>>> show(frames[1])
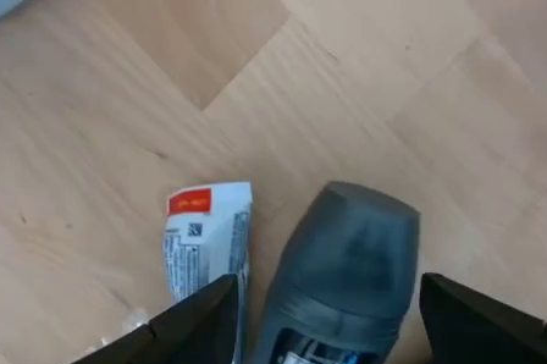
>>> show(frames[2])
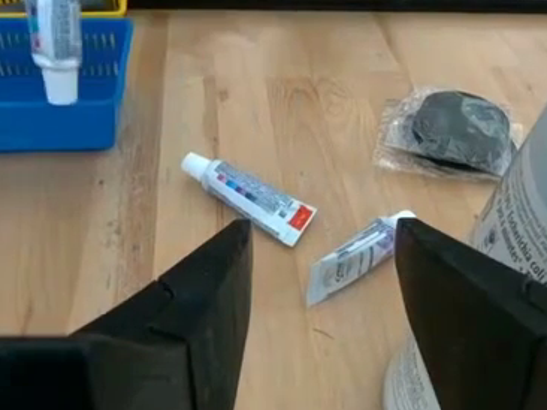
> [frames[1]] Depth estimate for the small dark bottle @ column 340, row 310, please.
0.114 m
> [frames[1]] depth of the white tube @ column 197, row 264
0.137 m
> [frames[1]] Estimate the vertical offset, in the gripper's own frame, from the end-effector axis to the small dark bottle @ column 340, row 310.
down by 0.008 m
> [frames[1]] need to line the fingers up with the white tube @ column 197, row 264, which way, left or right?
left
